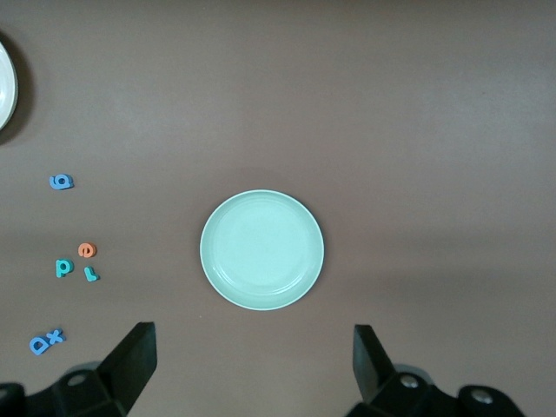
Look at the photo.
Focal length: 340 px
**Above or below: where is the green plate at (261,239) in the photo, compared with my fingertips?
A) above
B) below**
A) above

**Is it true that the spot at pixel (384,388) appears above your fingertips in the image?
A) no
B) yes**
A) no

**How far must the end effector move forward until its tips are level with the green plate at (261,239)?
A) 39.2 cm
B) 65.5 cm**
A) 39.2 cm

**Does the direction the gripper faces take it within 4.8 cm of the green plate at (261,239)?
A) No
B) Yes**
B) Yes

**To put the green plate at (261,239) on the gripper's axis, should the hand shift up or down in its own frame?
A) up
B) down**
B) down

